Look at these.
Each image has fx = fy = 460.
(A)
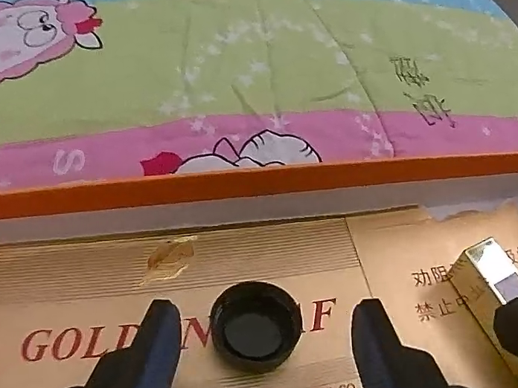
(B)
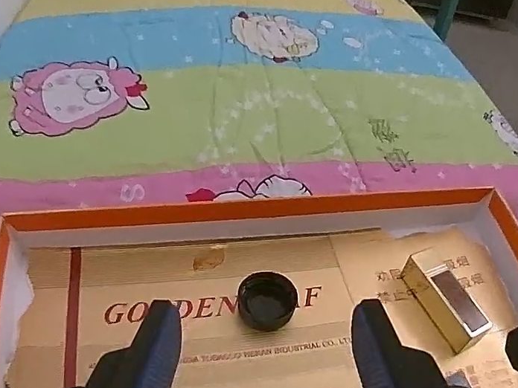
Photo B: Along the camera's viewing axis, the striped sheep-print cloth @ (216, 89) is 36.5 centimetres out.
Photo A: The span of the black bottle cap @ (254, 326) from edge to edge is 3.0 centimetres.
